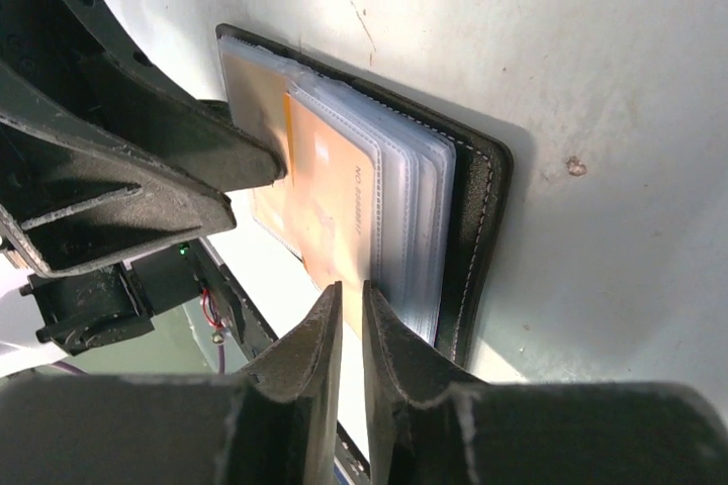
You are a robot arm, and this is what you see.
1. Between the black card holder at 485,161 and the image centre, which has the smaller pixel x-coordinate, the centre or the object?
The centre
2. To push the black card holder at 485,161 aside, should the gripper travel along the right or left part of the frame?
Right
